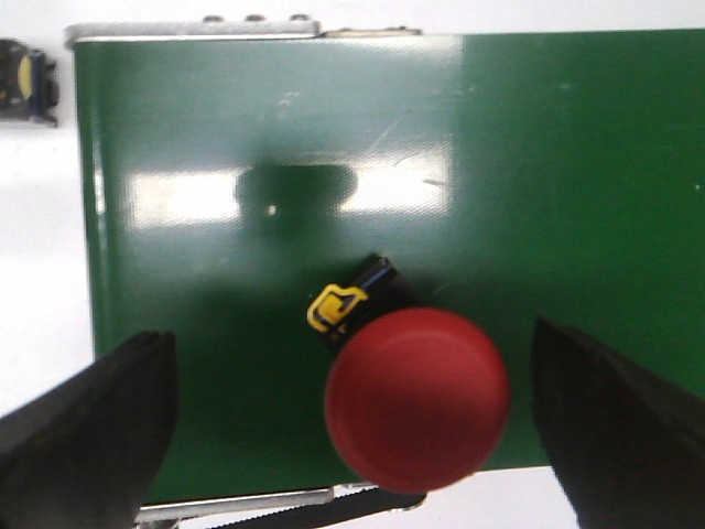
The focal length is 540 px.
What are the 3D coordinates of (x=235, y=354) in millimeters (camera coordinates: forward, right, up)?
(180, -39, -38)

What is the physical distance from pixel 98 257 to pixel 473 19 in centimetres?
18.0

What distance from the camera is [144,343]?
0.10 meters

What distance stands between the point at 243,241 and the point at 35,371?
0.14 m

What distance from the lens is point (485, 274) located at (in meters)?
0.18

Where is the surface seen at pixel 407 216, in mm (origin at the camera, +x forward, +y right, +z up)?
(181, 18, 8)

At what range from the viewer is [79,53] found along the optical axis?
169mm

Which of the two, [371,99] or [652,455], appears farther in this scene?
[371,99]

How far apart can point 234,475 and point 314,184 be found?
10.1 centimetres

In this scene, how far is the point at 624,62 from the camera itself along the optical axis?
0.18 meters

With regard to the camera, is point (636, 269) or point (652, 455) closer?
point (652, 455)

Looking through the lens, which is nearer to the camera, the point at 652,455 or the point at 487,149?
the point at 652,455

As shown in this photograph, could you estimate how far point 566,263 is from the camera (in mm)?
186

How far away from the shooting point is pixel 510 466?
0.19 m

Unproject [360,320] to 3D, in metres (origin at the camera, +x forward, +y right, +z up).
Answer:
(0.171, 0.002, -0.025)

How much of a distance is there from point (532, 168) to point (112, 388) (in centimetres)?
14.7

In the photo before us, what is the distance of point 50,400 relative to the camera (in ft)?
0.24

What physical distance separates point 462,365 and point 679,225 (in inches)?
4.28

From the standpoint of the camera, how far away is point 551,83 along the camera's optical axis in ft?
0.59

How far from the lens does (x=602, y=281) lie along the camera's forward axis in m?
0.19

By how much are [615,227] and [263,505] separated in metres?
0.15
